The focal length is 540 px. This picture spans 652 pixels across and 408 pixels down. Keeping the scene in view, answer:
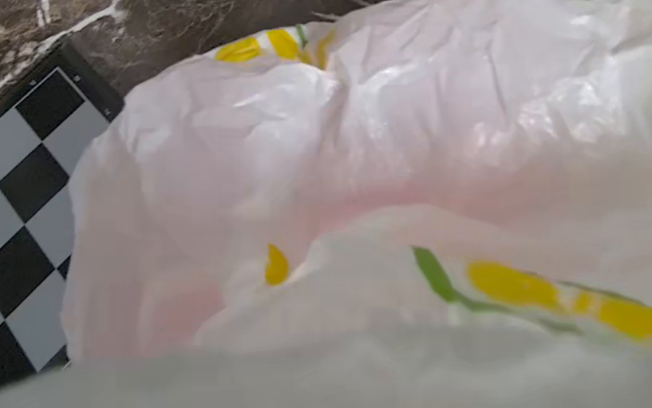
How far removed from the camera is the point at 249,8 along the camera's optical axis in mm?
340

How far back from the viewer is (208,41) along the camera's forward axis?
336mm

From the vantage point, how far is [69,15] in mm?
356

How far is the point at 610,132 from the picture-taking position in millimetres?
139

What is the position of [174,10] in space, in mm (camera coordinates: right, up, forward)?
(-103, 123, 347)

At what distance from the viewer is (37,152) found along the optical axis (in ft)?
0.956

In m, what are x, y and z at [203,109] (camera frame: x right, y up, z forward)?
(-0.037, 0.027, 0.158)

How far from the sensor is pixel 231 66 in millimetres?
163

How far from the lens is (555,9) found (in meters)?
0.147

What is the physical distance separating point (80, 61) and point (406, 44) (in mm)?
233

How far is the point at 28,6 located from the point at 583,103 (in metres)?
0.375

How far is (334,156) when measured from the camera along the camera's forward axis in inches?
5.98

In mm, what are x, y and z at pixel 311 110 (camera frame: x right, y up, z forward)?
(-5, 26, 154)

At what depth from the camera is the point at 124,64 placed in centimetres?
33.8
